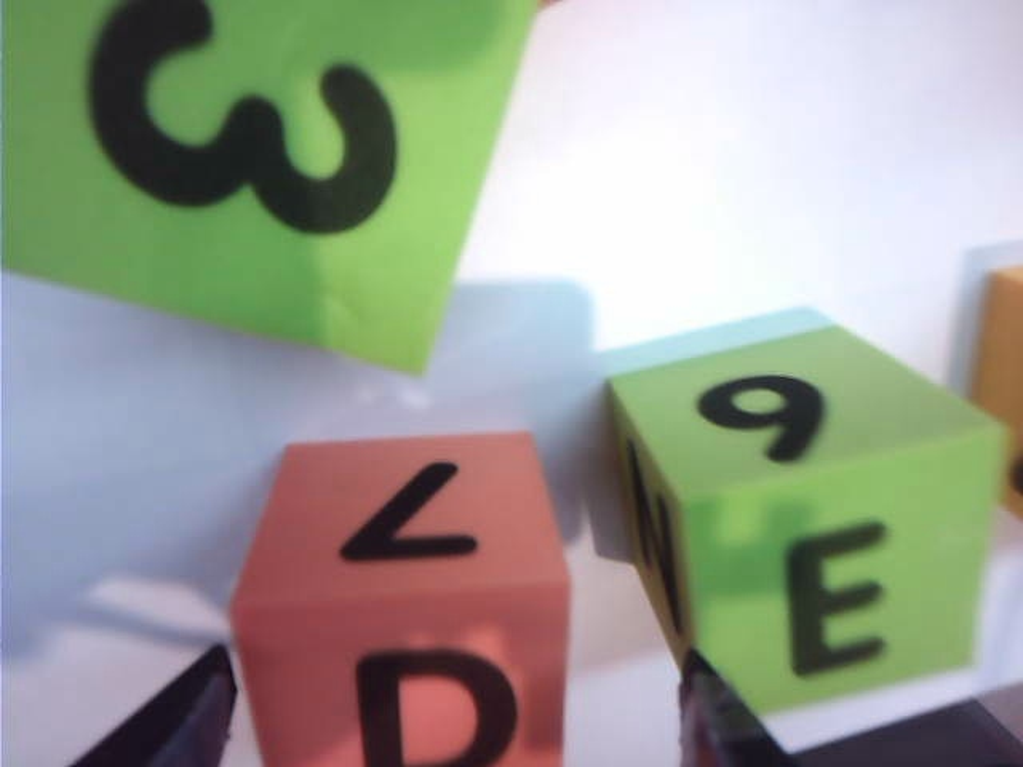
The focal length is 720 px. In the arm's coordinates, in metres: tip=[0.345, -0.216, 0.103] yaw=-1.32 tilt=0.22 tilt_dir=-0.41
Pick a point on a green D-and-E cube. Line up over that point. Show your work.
Green D-and-E cube: at (811, 488)
Spot straight below the gripper: (450, 596)
Gap right in the picture: about 0.055 m
Gap up in the picture: about 0.017 m
Picture right, in the arm's axes = (cos(yaw), sin(yaw)) = (cos(-1.32), sin(-1.32)) = (0.248, -0.969)
Picture up, in the arm's axes = (-sin(yaw), cos(yaw)) = (0.969, 0.248)
Move = gap right * picture right + gap up * picture up = 0.055 * (0.248, -0.969) + 0.017 * (0.969, 0.248) = (0.030, -0.049) m
Target = tip + move = (0.345, -0.216) + (0.030, -0.049) = (0.375, -0.265) m
Length of the move = sqrt(0.030^2 + (-0.049)^2) = 0.057 m
Already lined up (within 0.02 m)? 0.057 >= 0.02, so no
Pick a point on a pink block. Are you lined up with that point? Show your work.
Pink block: at (400, 608)
Spot straight below the gripper: (450, 596)
Gap right in the picture: about -0.008 m
Gap up in the picture: about -0.001 m
Picture right, in the arm's axes = (cos(yaw), sin(yaw)) = (cos(-1.32), sin(-1.32)) = (0.248, -0.969)
Picture up, in the arm's axes = (-sin(yaw), cos(yaw)) = (0.969, 0.248)
Move = gap right * picture right + gap up * picture up = -0.008 * (0.248, -0.969) + (-0.001) * (0.969, 0.248) = (-0.003, 0.008) m
Target = tip + move = (0.345, -0.216) + (-0.003, 0.008) = (0.342, -0.208) m
Length of the move = sqrt((-0.003)^2 + 0.008^2) = 0.009 m
Lined up (within 0.02 m)? 0.009 < 0.02, so yes
